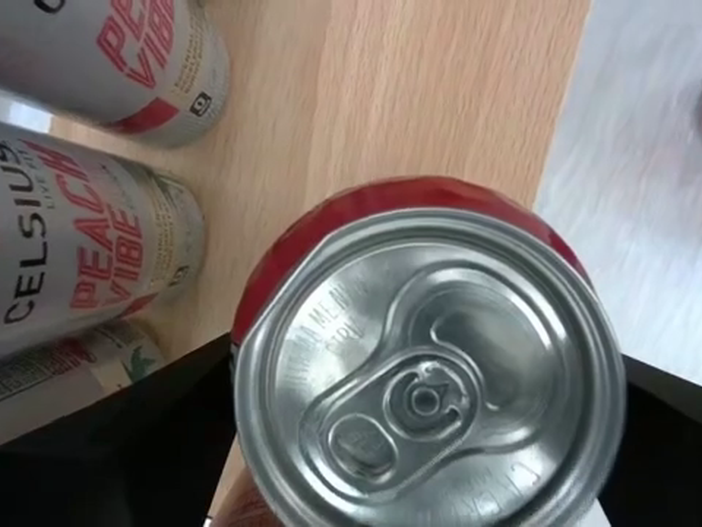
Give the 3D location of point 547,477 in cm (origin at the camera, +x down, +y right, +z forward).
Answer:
(3.3, 3.0, 7.2)

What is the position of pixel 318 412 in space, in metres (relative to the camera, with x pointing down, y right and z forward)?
(0.023, -0.005, 0.074)

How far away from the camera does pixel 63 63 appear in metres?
0.100

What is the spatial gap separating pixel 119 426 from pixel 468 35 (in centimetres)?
17.4

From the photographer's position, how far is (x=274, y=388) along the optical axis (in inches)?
2.93

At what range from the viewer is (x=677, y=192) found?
0.319m

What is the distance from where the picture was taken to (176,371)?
82 mm

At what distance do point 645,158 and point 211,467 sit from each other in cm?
34.1

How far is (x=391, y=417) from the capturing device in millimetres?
73

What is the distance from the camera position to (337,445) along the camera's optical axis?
74mm

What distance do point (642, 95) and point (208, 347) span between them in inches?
13.37

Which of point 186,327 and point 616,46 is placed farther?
point 616,46

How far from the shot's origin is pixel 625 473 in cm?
7.9

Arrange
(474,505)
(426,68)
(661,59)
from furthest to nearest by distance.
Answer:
(661,59) > (426,68) > (474,505)

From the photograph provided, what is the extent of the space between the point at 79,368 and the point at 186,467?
8.2 centimetres

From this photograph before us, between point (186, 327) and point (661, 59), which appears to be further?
point (661, 59)

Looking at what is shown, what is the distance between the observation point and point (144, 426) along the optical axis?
2.48 inches

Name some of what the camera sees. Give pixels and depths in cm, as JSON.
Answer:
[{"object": "red can", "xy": [426, 359], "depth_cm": 7.3}]
